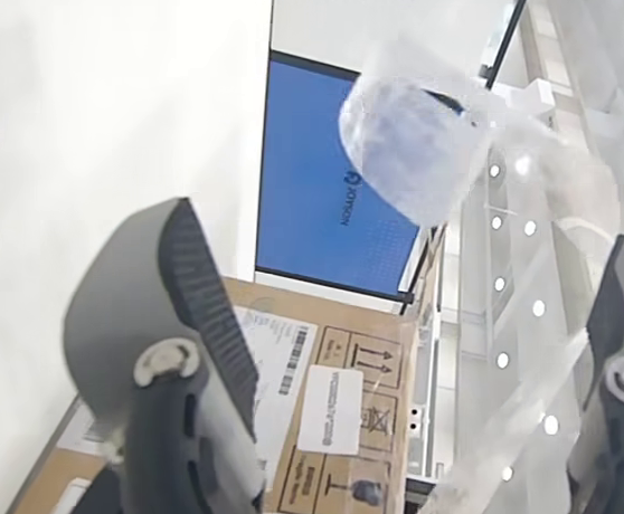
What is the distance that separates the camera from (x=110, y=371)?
0.091 meters

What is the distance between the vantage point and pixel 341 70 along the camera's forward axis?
2467mm

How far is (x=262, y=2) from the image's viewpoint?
407mm

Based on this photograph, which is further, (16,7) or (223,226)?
(223,226)

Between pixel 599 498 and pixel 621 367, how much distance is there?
2.2cm

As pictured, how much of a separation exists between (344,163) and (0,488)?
8.803 feet

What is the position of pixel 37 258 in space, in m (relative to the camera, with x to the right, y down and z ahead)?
(-0.100, 0.000, 0.215)

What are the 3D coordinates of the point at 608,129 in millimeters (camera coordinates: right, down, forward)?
(3725, -1625, 6171)

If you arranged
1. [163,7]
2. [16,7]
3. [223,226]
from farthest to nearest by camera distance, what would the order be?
[223,226] → [163,7] → [16,7]

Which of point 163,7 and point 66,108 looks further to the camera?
point 163,7

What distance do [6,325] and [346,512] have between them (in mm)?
162

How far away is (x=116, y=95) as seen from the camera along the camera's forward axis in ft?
0.781

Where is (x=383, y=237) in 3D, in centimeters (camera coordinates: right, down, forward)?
(41.9, -11.5, 311.5)

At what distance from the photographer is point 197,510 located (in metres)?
0.075

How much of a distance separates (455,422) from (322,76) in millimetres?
5720

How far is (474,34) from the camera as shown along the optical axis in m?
2.178

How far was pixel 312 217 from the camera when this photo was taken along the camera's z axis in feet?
10.341

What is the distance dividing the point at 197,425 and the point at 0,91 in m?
0.137

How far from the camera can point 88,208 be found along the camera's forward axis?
0.792 feet

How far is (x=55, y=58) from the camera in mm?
192

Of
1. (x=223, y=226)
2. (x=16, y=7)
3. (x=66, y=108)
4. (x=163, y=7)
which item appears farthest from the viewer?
(x=223, y=226)

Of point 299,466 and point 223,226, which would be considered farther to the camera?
point 223,226

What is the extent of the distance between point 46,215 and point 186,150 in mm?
132
